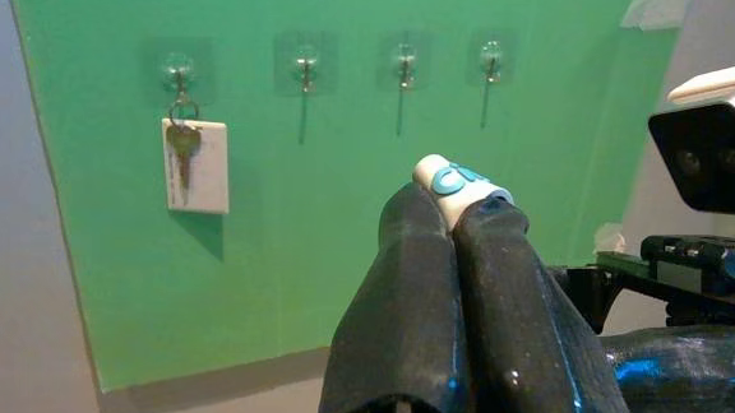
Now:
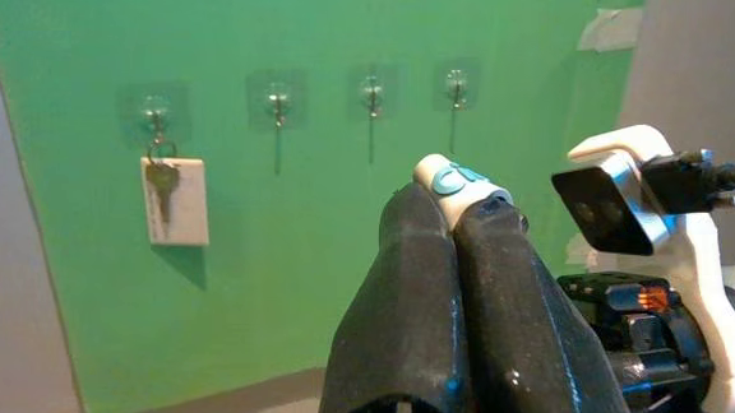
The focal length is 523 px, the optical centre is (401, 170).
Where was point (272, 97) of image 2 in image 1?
[300, 61]
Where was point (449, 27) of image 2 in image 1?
out of view
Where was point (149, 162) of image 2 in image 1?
[171, 123]
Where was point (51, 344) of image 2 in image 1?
[65, 308]
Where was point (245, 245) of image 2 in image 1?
[266, 215]
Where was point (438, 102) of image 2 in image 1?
[471, 75]
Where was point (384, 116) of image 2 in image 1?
[415, 87]
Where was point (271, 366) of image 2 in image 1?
[287, 342]
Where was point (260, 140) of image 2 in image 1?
[286, 106]
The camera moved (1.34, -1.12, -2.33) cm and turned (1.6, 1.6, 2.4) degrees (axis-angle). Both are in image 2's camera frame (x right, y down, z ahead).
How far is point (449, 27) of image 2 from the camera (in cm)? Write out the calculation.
Same point in image 1: out of view, so can't triangulate
Estimated depth ≈ 50.9 cm
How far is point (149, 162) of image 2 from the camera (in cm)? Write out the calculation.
Same point in image 1: (171, 123)
Lens distortion: small
Without the rotation = (171, 123) rotated by (-1.6, -1.6, -2.4) degrees = (152, 147)
Parallax in y = 147 - 162 = -15 px
Pixels from centre = 147 - 170 = -23 px
Depth = (focal length * move down - pixels from centre * move ahead) / parallax = (523 * (-1.12) - (-23) * (-2.33)) / (-15) = (-585.76 - 53.59) / (-15) = -639.35 / (-15) = 42.6 cm
